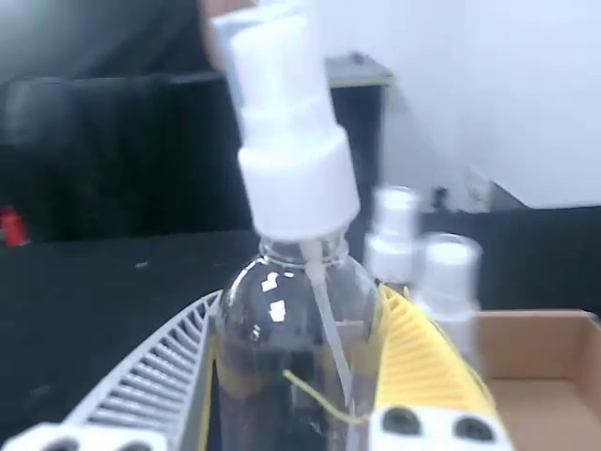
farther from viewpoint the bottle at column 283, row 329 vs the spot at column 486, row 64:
The spot at column 486, row 64
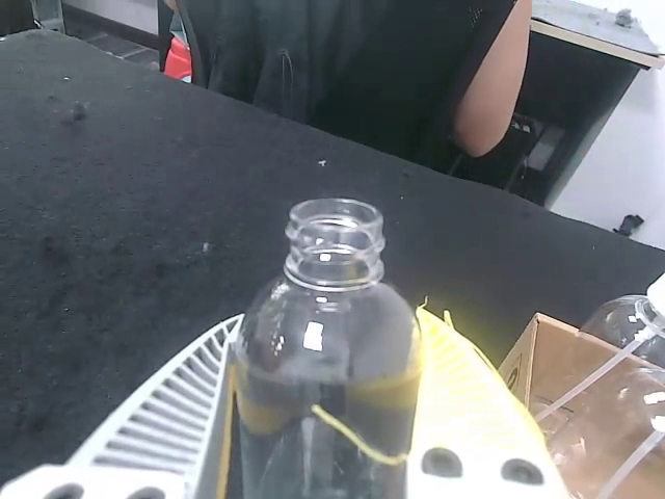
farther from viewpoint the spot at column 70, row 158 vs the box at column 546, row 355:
The spot at column 70, row 158
